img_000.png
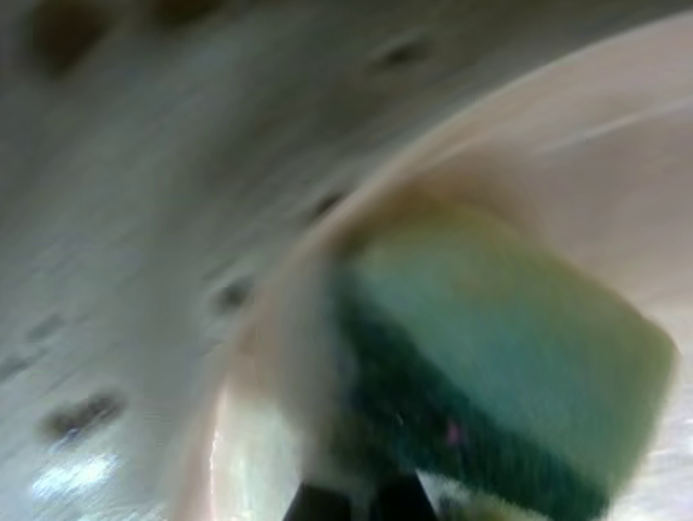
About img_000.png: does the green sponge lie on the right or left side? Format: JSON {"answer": "right"}
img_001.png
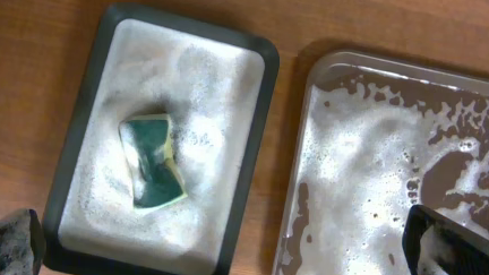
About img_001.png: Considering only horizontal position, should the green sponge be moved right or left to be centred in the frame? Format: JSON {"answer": "right"}
